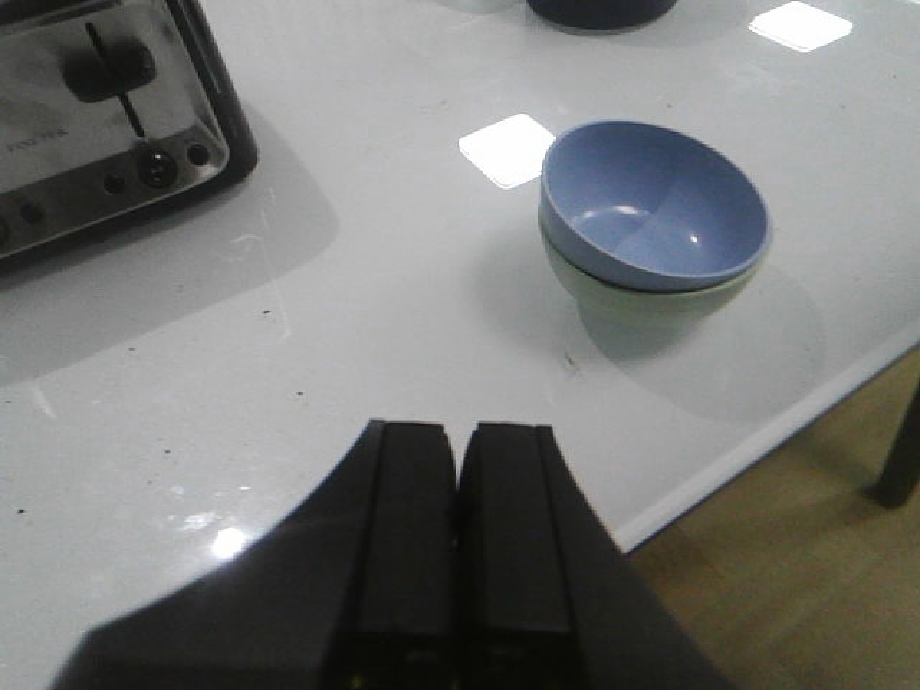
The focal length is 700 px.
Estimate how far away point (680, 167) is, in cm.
45.7
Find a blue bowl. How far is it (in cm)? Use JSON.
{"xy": [643, 207], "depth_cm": 46.7}
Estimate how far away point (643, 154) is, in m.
0.460
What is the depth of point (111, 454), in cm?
40.0
